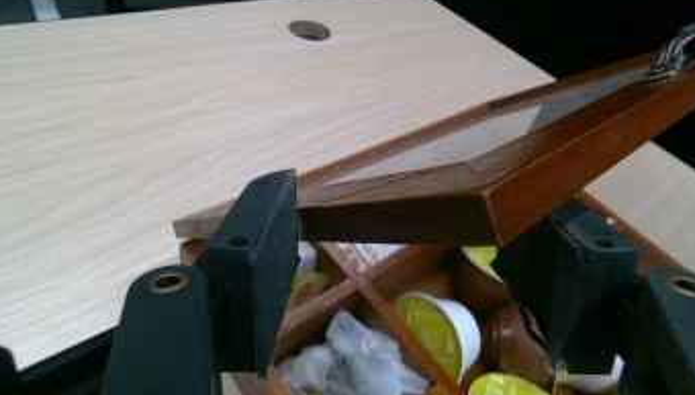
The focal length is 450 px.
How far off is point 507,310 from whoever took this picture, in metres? 0.247 metres
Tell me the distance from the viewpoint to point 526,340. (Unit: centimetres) 23.2 centimetres
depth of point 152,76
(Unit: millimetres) 395 millimetres
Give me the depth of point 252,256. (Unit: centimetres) 7.3 centimetres
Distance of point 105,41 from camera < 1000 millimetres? yes
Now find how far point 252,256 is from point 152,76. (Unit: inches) 14.8 inches
